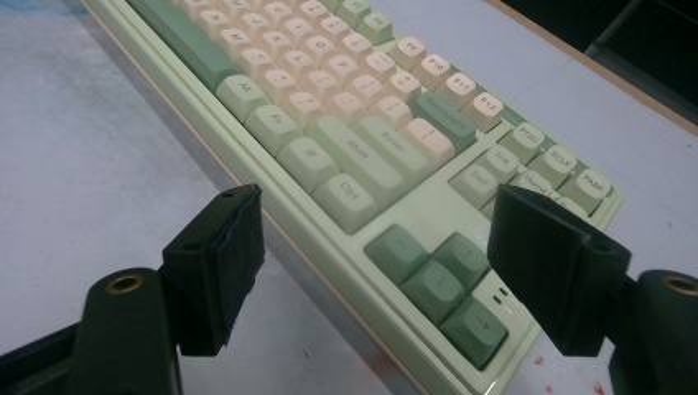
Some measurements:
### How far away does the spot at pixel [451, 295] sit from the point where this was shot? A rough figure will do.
Depth: 0.12m.

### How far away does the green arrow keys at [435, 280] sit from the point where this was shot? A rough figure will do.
Depth: 0.13m.

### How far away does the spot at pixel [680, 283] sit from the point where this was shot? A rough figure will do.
Depth: 0.06m.

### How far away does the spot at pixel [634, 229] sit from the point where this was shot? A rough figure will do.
Depth: 0.23m.

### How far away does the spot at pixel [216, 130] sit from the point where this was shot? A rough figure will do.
Depth: 0.16m.

